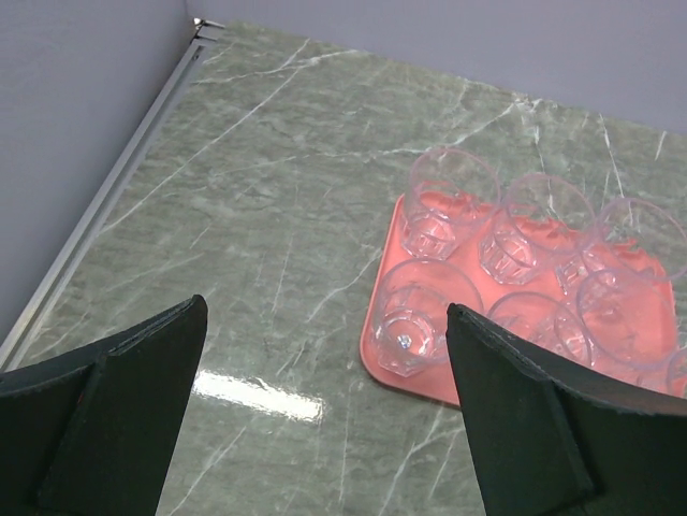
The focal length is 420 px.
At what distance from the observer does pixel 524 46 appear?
533mm

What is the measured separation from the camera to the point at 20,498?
0.069 meters

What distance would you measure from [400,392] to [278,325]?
0.418 feet

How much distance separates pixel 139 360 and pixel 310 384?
28.4cm

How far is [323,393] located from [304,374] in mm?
24

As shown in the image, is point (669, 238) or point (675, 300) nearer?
point (675, 300)

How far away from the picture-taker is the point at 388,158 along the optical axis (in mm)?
498

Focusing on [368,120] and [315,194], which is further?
[368,120]

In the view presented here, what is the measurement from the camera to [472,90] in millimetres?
570

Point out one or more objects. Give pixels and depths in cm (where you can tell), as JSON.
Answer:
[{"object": "tray", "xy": [369, 348], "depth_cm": 38.8}, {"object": "rail", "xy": [102, 210], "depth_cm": 44.4}, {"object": "glasses", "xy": [424, 316]}]

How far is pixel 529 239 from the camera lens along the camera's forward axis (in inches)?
17.99

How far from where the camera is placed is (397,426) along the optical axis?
36.3 centimetres

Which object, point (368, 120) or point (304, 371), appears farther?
point (368, 120)

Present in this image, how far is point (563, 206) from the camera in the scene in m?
0.490

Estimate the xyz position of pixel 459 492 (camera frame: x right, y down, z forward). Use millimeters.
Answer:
(97, 192, 344)

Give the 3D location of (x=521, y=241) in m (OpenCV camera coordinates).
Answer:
(0.193, -0.021, 0.450)

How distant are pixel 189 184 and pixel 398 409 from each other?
0.314 m

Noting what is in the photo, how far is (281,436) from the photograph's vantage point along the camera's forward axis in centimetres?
35.0
